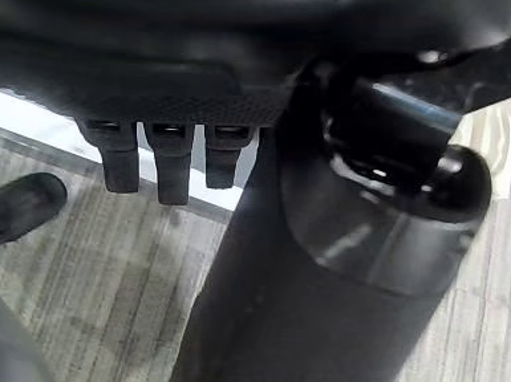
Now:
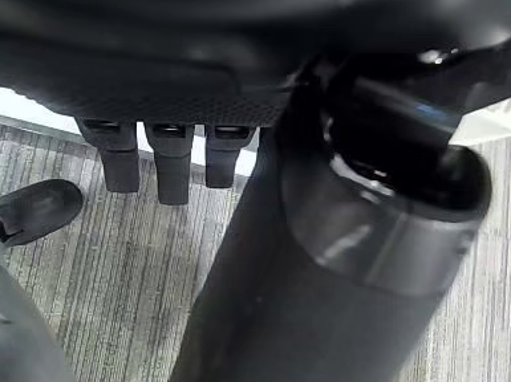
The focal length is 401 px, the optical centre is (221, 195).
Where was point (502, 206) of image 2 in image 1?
[483, 266]
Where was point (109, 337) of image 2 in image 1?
[74, 358]
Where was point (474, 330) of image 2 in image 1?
out of view
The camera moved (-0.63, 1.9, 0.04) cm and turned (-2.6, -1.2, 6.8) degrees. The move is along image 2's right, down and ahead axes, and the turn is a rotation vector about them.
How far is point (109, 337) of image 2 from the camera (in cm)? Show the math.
Match in image 1: (74, 358)
Lens distortion: small
Without the rotation = (74, 358) rotated by (2.6, 1.2, -6.8) degrees = (105, 351)
Disparity in y = 351 − 337 = 14 px
Pixels from centre = 351 − 195 = 156 px
Depth = (focal length × move down − pixels from centre × move ahead) ÷ disparity = (401 × 1.9 − 156 × 0.04) ÷ 14 = (761.9 − 6.24) ÷ 14 = 755.66 ÷ 14 = 54.0 cm
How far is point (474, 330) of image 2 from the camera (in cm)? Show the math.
Match in image 1: out of view, so can't triangulate
Depth ≈ 77.7 cm
